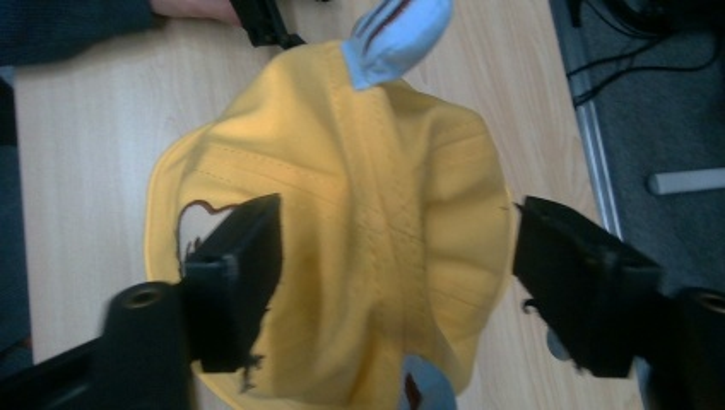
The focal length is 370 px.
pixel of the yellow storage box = No yellow storage box in view.
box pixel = Box not found.
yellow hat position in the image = 377,212
